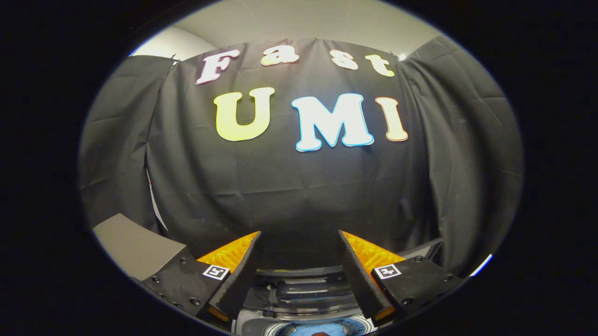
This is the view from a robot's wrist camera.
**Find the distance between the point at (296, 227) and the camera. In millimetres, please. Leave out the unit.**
687

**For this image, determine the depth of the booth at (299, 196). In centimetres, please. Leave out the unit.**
67.8

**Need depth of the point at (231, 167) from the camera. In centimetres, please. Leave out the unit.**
65.9

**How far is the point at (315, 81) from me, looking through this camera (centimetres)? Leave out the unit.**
64.0

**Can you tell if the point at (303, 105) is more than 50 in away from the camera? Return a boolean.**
false

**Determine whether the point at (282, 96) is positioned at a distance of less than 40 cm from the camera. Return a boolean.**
false

